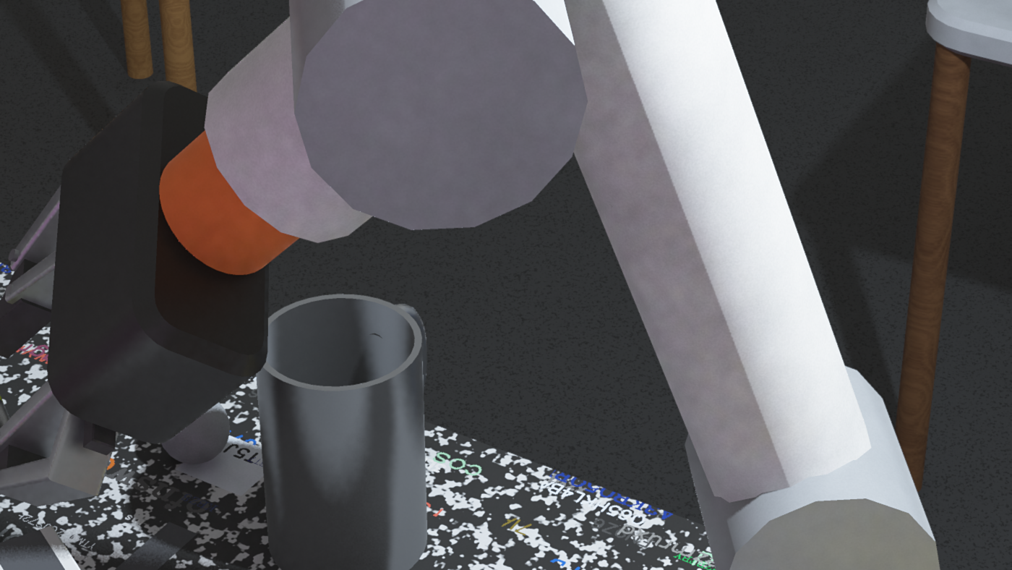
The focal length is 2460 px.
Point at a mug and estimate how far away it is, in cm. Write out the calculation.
Location: (344, 435)
Edge pixels: (260, 432), (423, 432)
Size in pixels = 423 − 260 = 163 px
Physical size ≈ 6.8 cm
Distance = focal length × physical size / size in pixels = 2460 × 6.8 / 163 = 102.6 cm
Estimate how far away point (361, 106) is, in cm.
66.9
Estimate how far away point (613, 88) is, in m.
0.780
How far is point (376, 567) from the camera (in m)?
1.042
